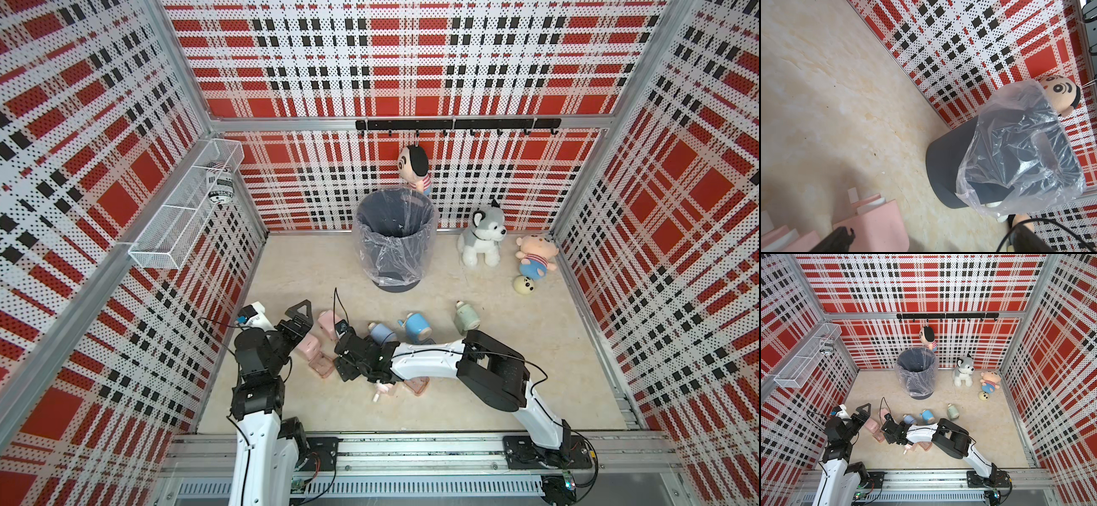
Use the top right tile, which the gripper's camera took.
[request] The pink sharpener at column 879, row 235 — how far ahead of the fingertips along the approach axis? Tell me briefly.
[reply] Estimated 2.4 inches.
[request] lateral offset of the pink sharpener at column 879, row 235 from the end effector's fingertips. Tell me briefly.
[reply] 2.2 inches to the left, more or less.
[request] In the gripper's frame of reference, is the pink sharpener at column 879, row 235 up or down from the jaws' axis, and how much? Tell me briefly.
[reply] A correction of 3.4 inches down.
